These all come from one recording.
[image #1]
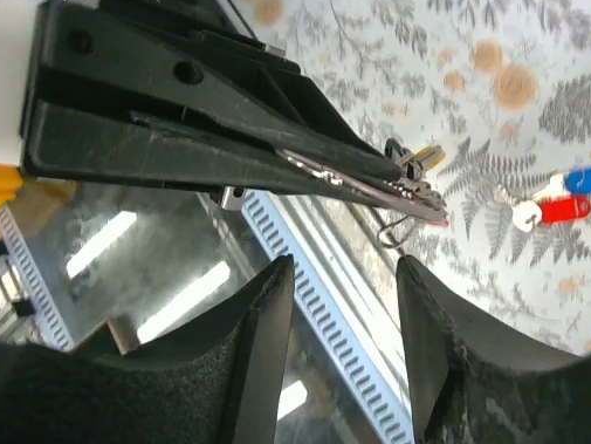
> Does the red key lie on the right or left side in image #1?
Right
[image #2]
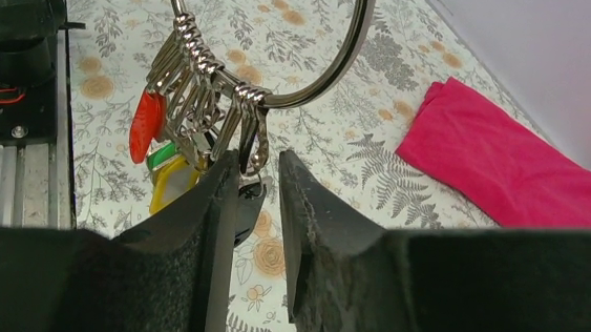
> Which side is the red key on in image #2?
Left
